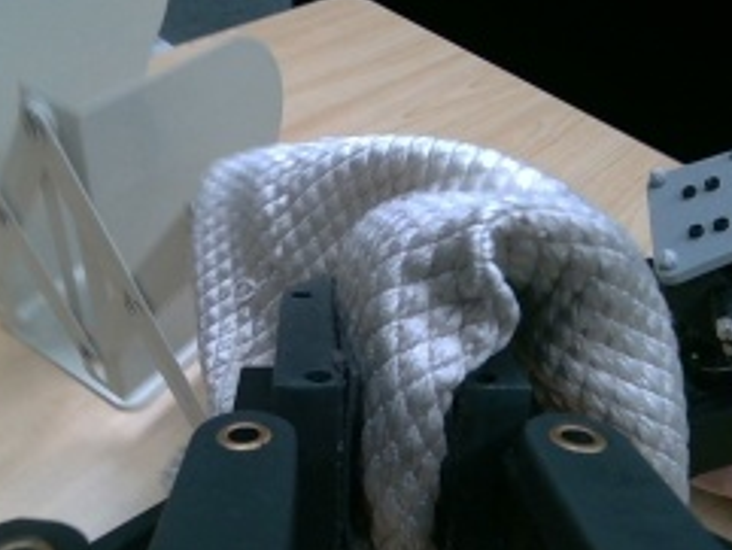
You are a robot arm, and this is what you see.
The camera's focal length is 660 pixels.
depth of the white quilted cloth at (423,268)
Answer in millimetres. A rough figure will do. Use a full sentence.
Measured from the camera, the white quilted cloth at (423,268) is 84 mm away.

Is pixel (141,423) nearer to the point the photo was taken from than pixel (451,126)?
yep

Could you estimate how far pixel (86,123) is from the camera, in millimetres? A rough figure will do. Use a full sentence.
Pixel (86,123) lies at roughly 187 mm from the camera.

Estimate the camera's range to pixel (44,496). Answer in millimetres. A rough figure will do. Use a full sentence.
The range from the camera to pixel (44,496) is 249 mm.

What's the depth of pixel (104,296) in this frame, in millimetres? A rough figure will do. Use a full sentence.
Seen from the camera, pixel (104,296) lies at a depth of 232 mm.

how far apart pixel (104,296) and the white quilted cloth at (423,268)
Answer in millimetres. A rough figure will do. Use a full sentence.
Going straight from pixel (104,296) to the white quilted cloth at (423,268) covers 180 mm.

